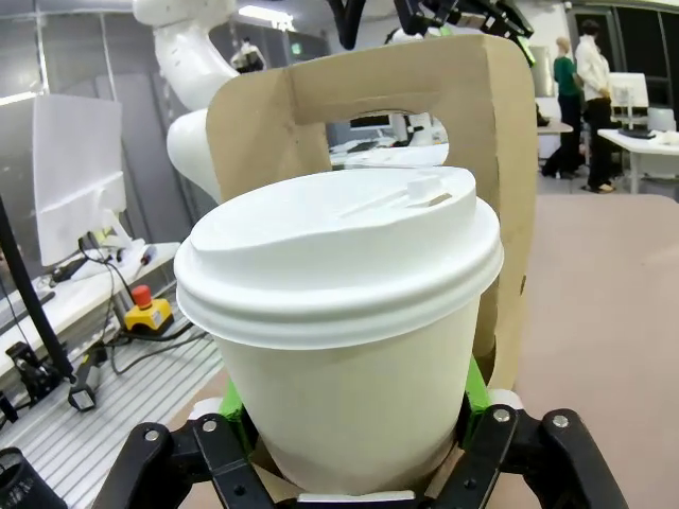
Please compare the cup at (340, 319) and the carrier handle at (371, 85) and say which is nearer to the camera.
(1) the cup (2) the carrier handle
1
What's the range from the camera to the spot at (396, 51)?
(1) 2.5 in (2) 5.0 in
2
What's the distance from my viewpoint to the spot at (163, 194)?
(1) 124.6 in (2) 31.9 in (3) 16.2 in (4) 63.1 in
1
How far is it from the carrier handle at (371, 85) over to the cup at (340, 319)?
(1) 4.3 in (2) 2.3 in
1
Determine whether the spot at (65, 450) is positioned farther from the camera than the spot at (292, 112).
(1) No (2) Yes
2
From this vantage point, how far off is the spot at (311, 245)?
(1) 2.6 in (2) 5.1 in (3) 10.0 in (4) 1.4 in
1
